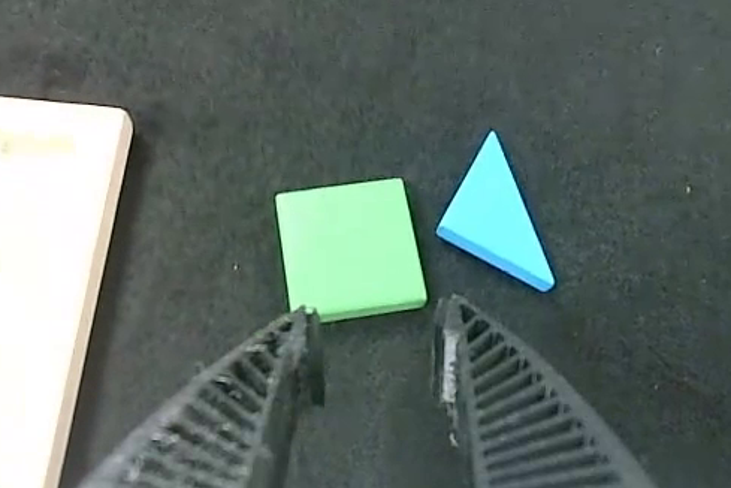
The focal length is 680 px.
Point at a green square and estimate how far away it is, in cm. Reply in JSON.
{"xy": [349, 247], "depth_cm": 17.9}
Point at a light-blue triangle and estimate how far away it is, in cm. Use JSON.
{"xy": [485, 222], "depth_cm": 18.5}
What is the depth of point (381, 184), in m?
0.186
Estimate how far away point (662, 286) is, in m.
0.190
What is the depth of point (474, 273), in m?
0.188
